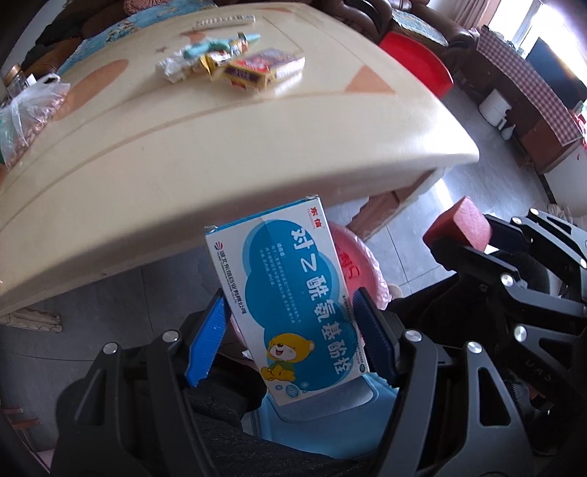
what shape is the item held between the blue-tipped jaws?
Rectangular box
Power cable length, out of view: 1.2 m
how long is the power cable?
1.2 m
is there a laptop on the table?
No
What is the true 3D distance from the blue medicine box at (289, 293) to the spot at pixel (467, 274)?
As the crow flies, the blue medicine box at (289, 293) to the spot at pixel (467, 274) is 9.3 centimetres.
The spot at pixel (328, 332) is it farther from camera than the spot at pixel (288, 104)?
no
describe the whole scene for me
A black gripper with blue pads holds a blue and white box with a cartoon bear on it, in front of a pale wooden table. A few small packages lie on the tabletop, and a red seat and dark furniture are behind it. The floor is grey tile, and a second black gripper comes in from the right.
